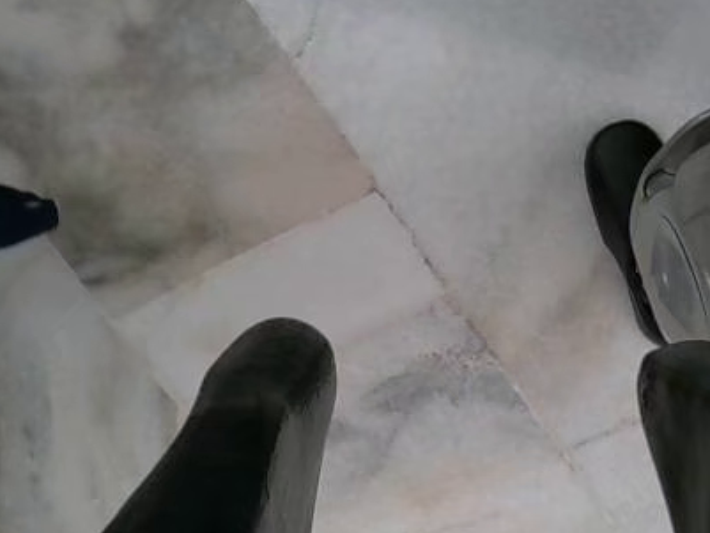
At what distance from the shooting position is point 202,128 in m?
0.66

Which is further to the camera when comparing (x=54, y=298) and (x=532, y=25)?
(x=54, y=298)

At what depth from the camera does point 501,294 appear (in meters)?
0.62

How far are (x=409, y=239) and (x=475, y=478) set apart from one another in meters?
0.23

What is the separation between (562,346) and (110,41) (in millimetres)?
468

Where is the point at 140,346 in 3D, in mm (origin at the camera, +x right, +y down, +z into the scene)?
(-202, 78, 715)

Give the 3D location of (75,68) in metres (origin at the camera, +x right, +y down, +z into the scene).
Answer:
(-0.239, -0.170, 0.677)

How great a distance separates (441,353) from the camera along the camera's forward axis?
642mm

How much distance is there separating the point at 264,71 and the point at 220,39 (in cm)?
4.5

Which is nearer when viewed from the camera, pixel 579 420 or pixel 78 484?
pixel 579 420

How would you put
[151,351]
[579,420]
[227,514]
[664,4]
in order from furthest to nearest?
[151,351], [579,420], [664,4], [227,514]

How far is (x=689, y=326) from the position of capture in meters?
0.32

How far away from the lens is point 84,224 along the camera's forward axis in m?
0.70

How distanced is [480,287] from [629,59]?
218mm

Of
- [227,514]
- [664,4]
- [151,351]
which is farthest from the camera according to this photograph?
[151,351]

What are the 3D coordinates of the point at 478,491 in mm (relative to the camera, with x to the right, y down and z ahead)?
(117, 212, 659)

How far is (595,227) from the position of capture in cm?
58.8

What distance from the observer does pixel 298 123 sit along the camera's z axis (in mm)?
634

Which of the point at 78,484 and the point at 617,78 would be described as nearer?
the point at 617,78

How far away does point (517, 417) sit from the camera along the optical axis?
0.64 m

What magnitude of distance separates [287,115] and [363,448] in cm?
30.9

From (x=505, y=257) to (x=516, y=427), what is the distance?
0.16m

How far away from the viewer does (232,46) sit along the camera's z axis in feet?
2.09
